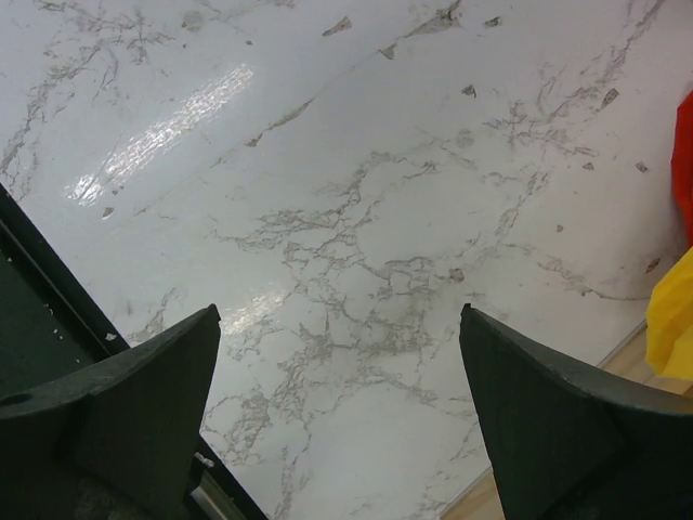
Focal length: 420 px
The depth of the spot at pixel 638,270 is 31.6cm.
Weighing the spot at pixel 200,44 against the spot at pixel 564,309 for camera distance, the nearer is the spot at pixel 200,44.
The range from the camera to the spot at pixel 388,248 is 30.3cm.
The distance between the camera and the spot at pixel 428,148 comes out to 29.2cm.
The spot at pixel 200,44 lies at a distance from the spot at pixel 139,106 of about 5.7cm.
The spot at pixel 139,106 appears at a camera distance of 27.8cm.
The distance from the camera to the spot at pixel 192,233 is 29.4cm.
